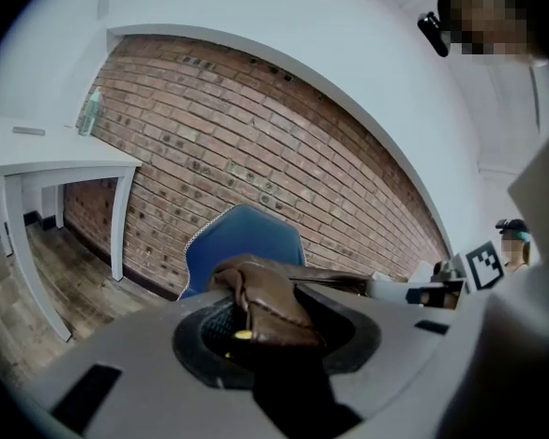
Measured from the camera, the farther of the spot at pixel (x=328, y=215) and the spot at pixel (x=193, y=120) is the spot at pixel (x=328, y=215).
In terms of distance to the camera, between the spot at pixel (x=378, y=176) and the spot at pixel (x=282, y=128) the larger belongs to the spot at pixel (x=378, y=176).
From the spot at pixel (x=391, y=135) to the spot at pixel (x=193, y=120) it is 93.1 cm.
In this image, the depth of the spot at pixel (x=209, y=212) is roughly 62.0 cm.
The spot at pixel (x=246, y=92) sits 49.0 cm from the camera.
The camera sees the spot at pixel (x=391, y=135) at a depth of 50.7 cm.
